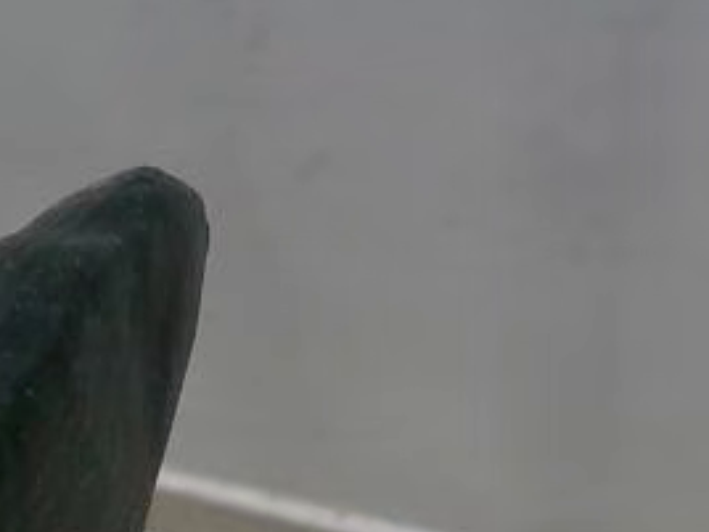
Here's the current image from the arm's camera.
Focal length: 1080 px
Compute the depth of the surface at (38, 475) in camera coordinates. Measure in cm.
6.8
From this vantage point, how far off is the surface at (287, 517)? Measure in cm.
93.0
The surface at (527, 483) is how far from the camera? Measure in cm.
81.0
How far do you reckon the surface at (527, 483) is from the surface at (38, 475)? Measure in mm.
772
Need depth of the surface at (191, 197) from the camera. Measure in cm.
9.9
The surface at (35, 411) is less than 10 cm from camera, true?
yep
